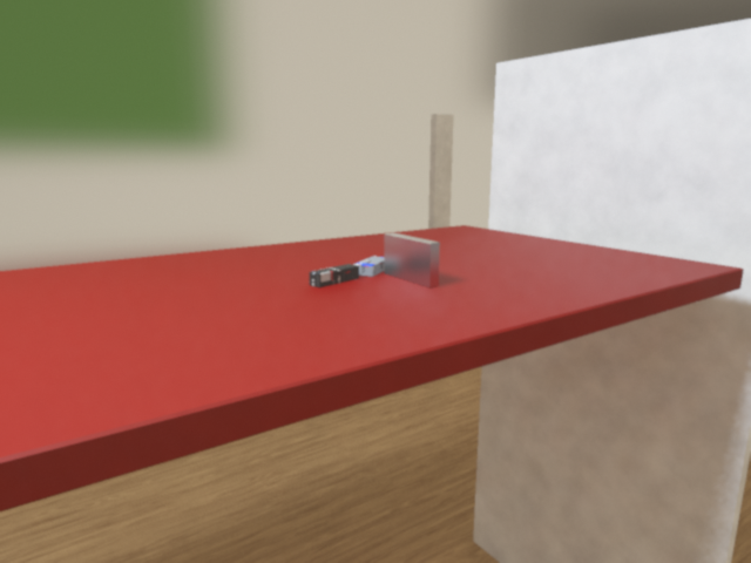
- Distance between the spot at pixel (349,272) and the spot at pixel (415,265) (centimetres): 8 cm
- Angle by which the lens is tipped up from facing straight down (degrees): 77°
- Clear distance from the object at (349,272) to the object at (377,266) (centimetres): 1 cm
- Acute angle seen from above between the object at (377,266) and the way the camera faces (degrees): 24°
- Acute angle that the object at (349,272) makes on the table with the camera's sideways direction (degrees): 47°
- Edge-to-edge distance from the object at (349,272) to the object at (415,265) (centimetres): 4 cm
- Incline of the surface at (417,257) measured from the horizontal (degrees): 90°
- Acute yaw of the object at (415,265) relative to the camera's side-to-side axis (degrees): 56°
